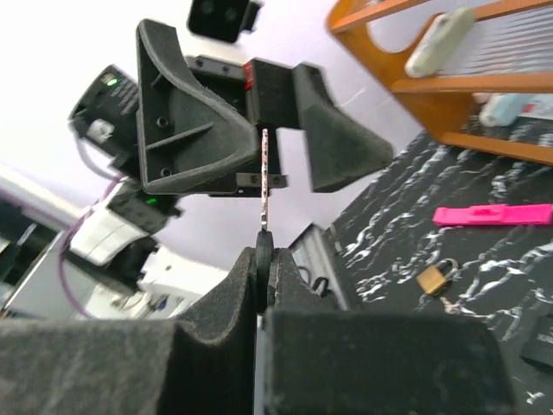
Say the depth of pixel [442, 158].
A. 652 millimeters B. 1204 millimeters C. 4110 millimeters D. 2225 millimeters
A
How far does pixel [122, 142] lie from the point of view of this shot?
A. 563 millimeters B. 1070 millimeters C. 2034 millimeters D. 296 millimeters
D
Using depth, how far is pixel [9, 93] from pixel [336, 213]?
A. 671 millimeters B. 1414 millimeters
A
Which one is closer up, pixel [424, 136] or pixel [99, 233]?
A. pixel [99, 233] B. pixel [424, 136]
A
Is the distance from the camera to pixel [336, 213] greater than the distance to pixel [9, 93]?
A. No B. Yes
B
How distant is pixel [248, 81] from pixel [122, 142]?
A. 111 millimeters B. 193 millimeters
A
